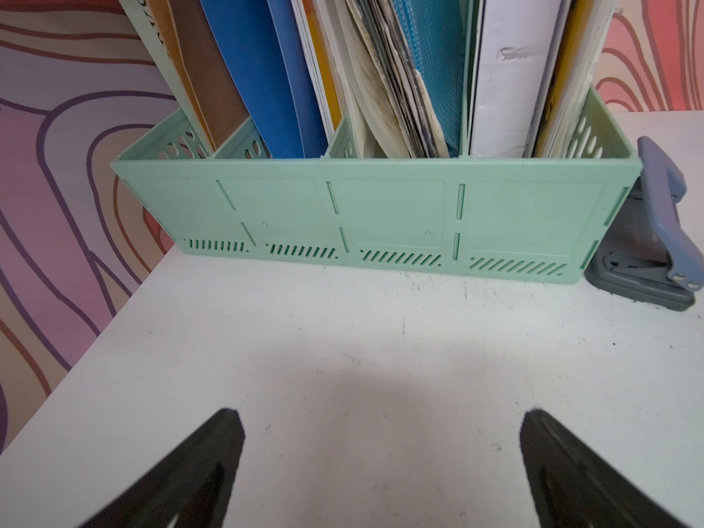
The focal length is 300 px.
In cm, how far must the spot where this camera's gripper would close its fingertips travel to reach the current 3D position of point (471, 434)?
8.5

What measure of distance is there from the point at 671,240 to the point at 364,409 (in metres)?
0.191

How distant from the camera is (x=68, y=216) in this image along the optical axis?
265mm

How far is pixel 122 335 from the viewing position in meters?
0.243

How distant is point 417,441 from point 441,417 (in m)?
0.018

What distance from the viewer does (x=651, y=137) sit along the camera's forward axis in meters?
0.269

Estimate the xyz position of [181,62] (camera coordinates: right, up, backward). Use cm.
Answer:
(-9.3, 10.5, -17.2)

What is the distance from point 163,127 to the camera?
9.71 inches

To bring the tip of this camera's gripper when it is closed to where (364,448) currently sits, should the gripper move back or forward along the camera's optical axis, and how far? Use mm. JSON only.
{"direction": "forward", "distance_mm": 63}

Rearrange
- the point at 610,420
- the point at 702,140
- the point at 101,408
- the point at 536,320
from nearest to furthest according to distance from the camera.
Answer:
1. the point at 610,420
2. the point at 536,320
3. the point at 101,408
4. the point at 702,140

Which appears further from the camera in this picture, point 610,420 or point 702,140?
point 702,140

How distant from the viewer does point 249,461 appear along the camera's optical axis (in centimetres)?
16.7

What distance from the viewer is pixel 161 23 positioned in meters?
0.157

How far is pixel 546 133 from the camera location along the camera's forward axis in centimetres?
18.1

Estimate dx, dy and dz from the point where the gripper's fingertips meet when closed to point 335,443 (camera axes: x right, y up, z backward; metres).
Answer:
(-0.018, -0.042, -0.068)

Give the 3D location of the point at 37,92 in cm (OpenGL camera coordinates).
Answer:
(-22.4, 11.5, -23.3)

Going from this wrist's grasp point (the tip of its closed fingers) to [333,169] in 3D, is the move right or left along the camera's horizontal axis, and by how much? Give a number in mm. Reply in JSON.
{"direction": "left", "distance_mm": 19}

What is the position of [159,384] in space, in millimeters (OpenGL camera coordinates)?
(-125, -74, -209)

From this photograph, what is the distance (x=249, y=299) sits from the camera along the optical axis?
0.240 meters

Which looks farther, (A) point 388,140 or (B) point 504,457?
(A) point 388,140

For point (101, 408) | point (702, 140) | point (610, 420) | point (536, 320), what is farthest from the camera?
point (702, 140)

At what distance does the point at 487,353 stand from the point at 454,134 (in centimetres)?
13.7

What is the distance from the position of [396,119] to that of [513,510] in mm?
203

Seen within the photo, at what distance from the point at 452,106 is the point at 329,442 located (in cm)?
20.4

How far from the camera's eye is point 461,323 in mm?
190

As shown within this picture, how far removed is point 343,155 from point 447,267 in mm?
102

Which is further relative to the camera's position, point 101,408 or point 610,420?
point 101,408
